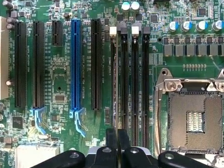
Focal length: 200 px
The z-distance from the camera to the empty CPU socket seen at (x=194, y=120) is 19.0 centimetres.
The empty CPU socket seen at (x=194, y=120) has a width of 4.8 centimetres.
The camera is separated from the thin dark strip seen at (x=114, y=83) by 19.7 centimetres.
